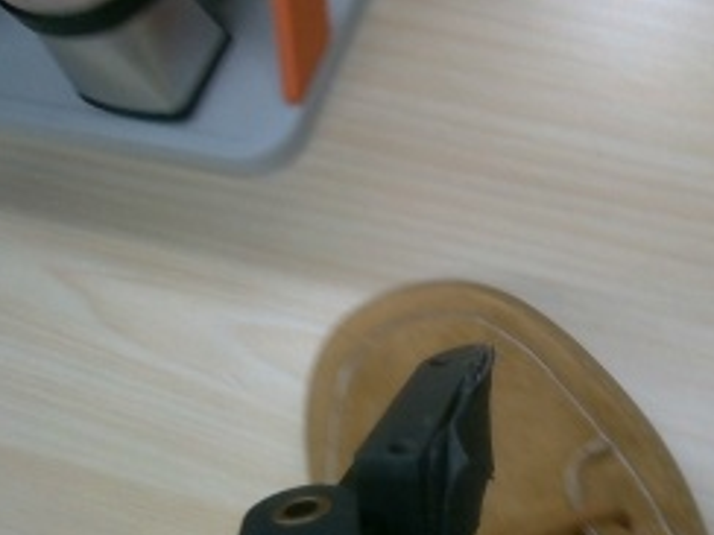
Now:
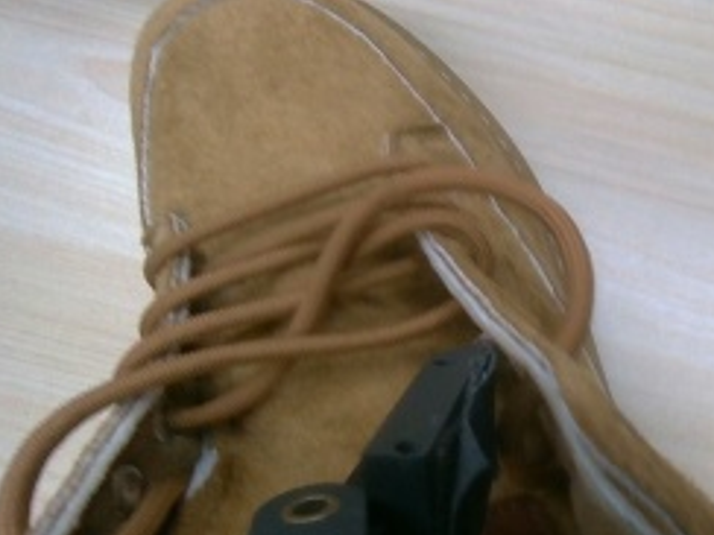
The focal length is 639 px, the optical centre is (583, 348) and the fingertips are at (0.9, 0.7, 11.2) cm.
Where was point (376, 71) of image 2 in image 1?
[546, 391]
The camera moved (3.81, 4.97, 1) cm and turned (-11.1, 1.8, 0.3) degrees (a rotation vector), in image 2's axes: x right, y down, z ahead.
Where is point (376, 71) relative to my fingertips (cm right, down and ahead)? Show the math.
In image 1: (546, 391)
Lens distortion: small
Corrected for the turn = (546, 391) rotated by (11.1, -1.8, -0.3) degrees = (525, 267)
Shift in y = 267 − 71 = 196 px
Pixels from centre = 267 − 348 = -81 px
Depth = (focal length × move down − pixels from centre × move ahead) / shift = (639 × 4.97 − (-81) × 1) / 196 = (3175.83 − (-81)) / 196 = 3256.83 / 196 = 16.6 cm
Right of the camera = (x − centre x) × depth / focal length = (376 − 583) × 16.6 / 639 = -5.4 cm
Down from the camera = (y − centre y) × depth / focal length = (71 − 348) × 16.6 / 639 = -7.2 cm
Offset = (right, down, depth) − fingertips = (-5.4, -7.2, 16.6) − (0.9, 0.7, 11.2) = (-6.3, -7.9, 5.4) cm
Is that point where the fingertips would close? no
